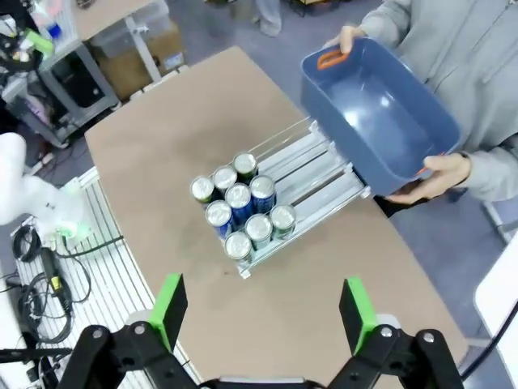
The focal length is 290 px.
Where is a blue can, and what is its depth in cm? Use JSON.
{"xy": [263, 192], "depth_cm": 58.6}
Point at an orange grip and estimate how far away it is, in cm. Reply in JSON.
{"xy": [328, 60], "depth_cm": 50.8}
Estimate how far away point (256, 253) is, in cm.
67.2
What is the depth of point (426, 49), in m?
0.466
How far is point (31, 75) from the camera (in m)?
1.191
